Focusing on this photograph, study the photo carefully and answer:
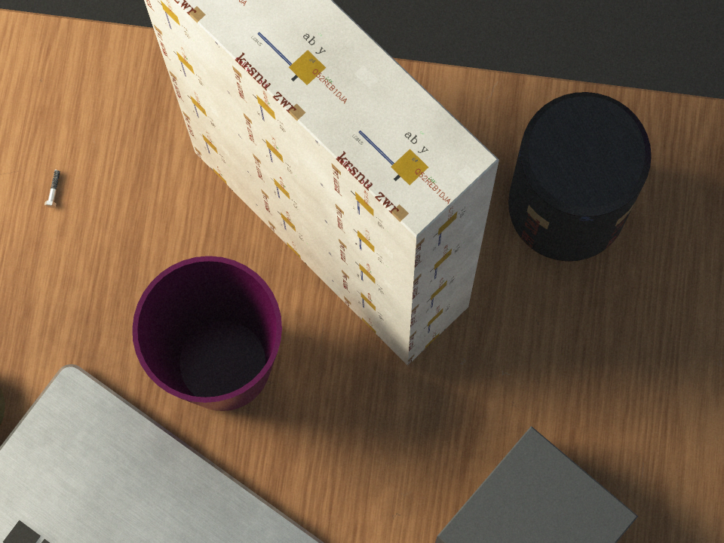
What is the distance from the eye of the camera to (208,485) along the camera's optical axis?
1.054 metres

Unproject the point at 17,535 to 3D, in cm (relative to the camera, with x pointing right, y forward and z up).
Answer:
(-20.4, 104.8, -15.6)

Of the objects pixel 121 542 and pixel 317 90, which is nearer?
pixel 317 90

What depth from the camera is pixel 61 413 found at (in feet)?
3.497

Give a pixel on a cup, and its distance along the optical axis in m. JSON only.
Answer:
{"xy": [208, 332], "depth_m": 1.085}

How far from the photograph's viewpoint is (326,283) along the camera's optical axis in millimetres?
1090

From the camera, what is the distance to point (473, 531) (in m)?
1.006

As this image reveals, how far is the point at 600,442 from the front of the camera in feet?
3.510

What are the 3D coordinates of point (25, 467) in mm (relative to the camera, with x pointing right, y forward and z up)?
(-201, 1058, -117)

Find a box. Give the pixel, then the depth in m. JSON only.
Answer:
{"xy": [335, 154], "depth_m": 0.802}

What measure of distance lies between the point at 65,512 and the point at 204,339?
0.133m

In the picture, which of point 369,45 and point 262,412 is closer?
point 369,45

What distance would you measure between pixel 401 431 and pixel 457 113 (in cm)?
20.6

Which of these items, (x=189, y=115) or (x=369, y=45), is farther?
(x=189, y=115)

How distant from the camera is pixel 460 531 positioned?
1.006 m

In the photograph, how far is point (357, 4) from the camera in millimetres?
1900

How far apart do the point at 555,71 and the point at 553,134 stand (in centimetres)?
89.2

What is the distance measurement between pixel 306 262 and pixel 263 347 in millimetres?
59

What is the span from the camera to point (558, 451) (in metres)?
1.016
